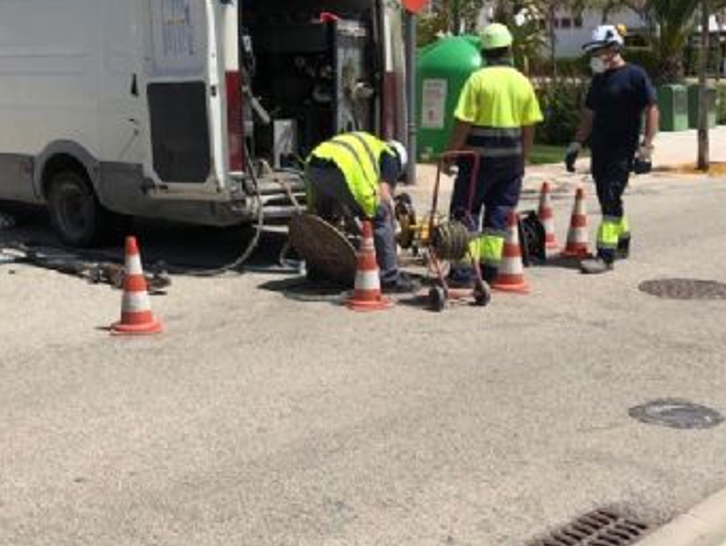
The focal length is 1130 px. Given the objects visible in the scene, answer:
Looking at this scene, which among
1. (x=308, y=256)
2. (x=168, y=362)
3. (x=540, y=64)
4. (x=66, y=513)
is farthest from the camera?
(x=540, y=64)

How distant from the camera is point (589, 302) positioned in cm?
884

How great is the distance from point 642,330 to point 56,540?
4.83m

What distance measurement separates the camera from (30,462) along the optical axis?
5.33 m

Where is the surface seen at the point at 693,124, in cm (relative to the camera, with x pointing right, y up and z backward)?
(795, 355, -2762)

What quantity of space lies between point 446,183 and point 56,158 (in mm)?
7007

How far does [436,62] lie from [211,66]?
9.70 metres

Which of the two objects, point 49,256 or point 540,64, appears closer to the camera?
point 49,256

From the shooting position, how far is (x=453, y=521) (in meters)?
4.67

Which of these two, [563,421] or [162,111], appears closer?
[563,421]

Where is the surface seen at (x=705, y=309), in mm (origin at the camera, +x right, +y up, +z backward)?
(2623, -279, -8659)

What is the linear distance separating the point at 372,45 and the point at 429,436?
581 cm

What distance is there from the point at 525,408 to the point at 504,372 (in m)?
0.71

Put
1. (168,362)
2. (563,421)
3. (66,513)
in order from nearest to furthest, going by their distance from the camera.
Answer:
(66,513)
(563,421)
(168,362)

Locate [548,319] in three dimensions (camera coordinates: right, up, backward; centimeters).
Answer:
(136, -34, -828)

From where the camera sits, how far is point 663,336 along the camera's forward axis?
781 centimetres

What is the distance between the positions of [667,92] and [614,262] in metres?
17.1

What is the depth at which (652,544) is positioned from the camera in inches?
177

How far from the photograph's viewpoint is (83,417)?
6020 mm

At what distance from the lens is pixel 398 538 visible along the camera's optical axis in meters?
4.49

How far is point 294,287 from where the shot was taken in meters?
9.35

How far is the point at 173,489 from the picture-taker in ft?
16.4

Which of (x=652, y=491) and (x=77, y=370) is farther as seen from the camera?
(x=77, y=370)
